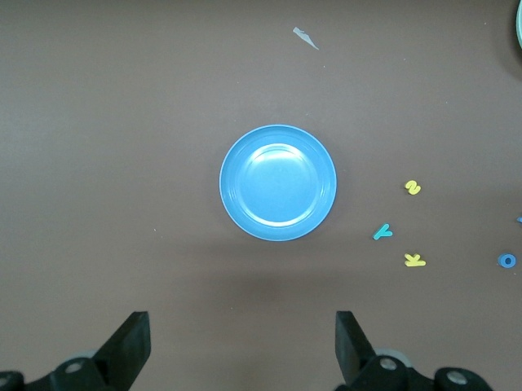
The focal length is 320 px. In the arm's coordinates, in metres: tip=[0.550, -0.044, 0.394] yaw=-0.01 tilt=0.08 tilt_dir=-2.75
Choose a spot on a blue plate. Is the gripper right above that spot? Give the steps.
Blue plate: pixel (277, 182)
Where the gripper would land: (273, 207)
Offset right in the image ≈ 0.007 m
Offset up in the image ≈ 0.043 m
Image right, in the arm's axes = (cos(yaw), sin(yaw)) = (cos(-0.01), sin(-0.01)) = (1.000, -0.010)
Image up, in the arm's axes = (-sin(yaw), cos(yaw)) = (0.010, 1.000)
Move = offset right * image right + offset up * image up = 0.007 * (1.000, -0.010) + 0.043 * (0.010, 1.000) = (0.007, 0.043) m
Goal = tip + move = (0.550, -0.044) + (0.007, 0.043) = (0.557, -0.001) m
Distance to move = sqrt(0.007^2 + 0.043^2) = 0.044 m
Lined up (within 0.02 m)? 0.044 >= 0.02, so no
